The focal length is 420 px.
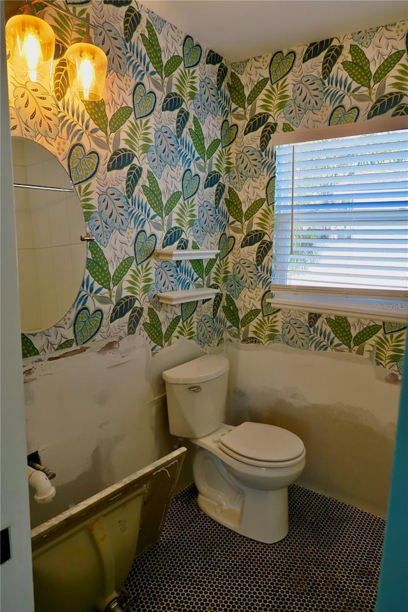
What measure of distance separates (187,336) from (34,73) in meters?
1.45

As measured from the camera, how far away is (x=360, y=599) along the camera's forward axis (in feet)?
5.83

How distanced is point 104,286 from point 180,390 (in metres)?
0.68

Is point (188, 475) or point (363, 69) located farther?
point (188, 475)

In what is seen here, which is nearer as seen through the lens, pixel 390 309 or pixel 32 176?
pixel 32 176

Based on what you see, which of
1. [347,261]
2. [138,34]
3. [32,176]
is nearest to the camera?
[32,176]

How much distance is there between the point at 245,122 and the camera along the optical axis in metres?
2.50

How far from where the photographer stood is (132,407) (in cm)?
205

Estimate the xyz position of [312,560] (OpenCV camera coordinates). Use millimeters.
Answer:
(519, 1213, 1997)

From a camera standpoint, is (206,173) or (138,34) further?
(206,173)

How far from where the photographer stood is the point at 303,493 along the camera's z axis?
8.22 ft

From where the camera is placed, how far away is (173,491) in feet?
5.78

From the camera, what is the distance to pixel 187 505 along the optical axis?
2.36m

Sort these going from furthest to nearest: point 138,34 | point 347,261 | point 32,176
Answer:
point 347,261 → point 138,34 → point 32,176

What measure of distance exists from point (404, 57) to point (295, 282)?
121 centimetres

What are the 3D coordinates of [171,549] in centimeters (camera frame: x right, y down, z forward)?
(-16, 119, 204)

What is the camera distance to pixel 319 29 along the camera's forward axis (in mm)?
2041

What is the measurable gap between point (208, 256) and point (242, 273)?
0.35 metres

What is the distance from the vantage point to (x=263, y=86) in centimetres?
239

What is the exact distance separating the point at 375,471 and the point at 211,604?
1.12 m

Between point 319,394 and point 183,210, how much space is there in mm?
1312

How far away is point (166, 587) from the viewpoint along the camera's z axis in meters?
1.82

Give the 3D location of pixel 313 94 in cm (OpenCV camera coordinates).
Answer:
(58, -113, 223)
